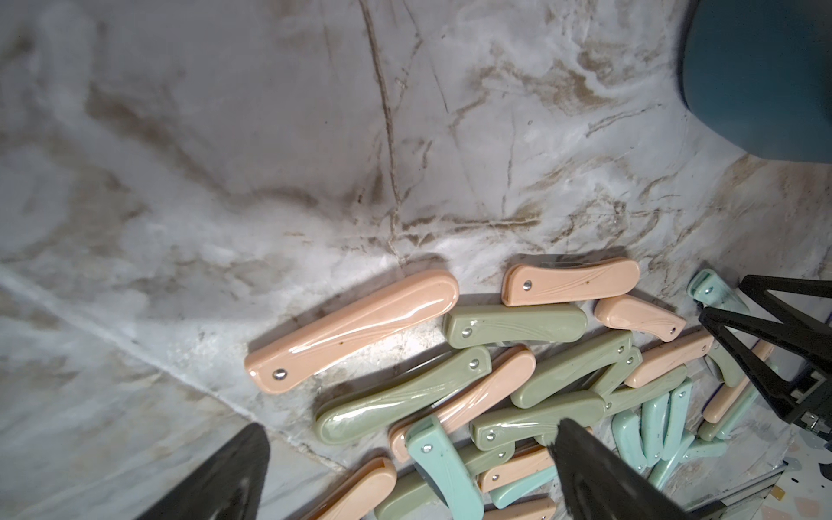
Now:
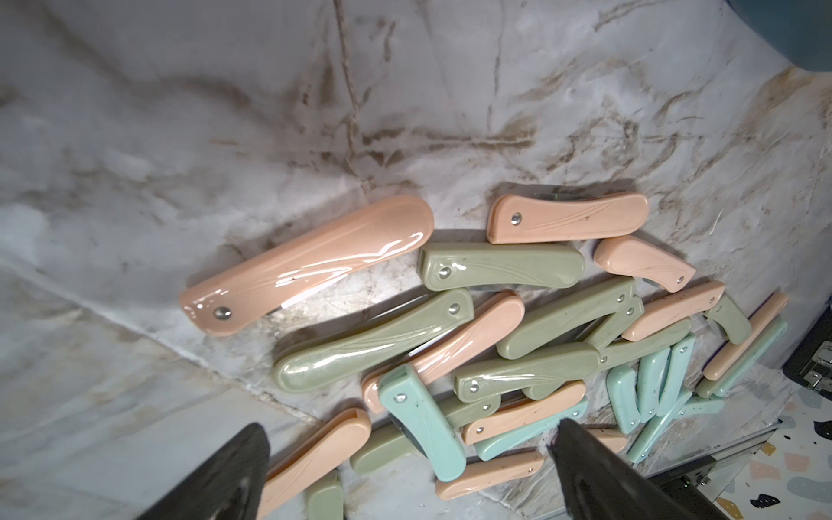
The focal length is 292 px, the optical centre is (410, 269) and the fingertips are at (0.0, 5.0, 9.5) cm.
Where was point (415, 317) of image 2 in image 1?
[440, 372]
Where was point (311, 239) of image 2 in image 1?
[357, 310]
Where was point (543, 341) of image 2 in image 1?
[552, 391]
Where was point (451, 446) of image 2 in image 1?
[470, 495]
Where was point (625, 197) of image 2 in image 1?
[618, 263]
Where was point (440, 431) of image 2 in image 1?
[462, 480]
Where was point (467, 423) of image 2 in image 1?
[484, 470]
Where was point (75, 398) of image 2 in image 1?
[140, 452]
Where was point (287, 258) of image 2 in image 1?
[337, 325]
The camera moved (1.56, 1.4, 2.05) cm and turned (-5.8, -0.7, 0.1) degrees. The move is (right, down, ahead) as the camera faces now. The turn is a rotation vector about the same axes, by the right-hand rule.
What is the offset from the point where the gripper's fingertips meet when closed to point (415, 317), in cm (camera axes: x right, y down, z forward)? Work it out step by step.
In image 1: (440, 372)
Lens distortion: small
Corrected for the turn = (440, 372) rotated by (5.8, 0.7, -0.1) degrees = (443, 340)
Disparity in x = 443 - 415 = 28 px
Pixels from centre = 443 - 410 = 33 px
Depth = (focal length · move right - pixels from centre · move ahead) / disparity = (292 · 1.56 - 33 · 2.05) / 28 = (455.52 - 67.65) / 28 = 387.87 / 28 = 13.9 cm
Right of the camera ≈ 0.2 cm
Down from the camera ≈ 2.1 cm
Offset = (right, down, depth) - fingertips = (0.2, 2.1, 13.9) - (0.0, 5.0, 9.5) = (0.2, -2.9, 4.4) cm
Between the fingers? no
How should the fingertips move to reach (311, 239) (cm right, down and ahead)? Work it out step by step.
In image 1: (357, 310)
Lens distortion: small
Corrected for the turn = (357, 310) rotated by (5.8, 0.7, -0.1) degrees = (361, 280)
Disparity in x = 361 - 311 = 50 px
Pixels from centre = 361 - 410 = -49 px
Depth = (focal length · move right - pixels from centre · move ahead) / disparity = (292 · 1.56 - (-49) · 2.05) / 50 = (455.52 - (-100.45)) / 50 = 555.97 / 50 = 11.1 cm
Right of the camera = (x - centre x) · depth / focal length = (311 - 410) · 11.1 / 292 = -3.8 cm
Down from the camera = (y - centre y) · depth / focal length = (239 - 269) · 11.1 / 292 = -1.1 cm
Offset = (right, down, depth) - fingertips = (-3.8, -1.1, 11.1) - (0.0, 5.0, 9.5) = (-3.8, -6.1, 1.6) cm
Between the fingers? no
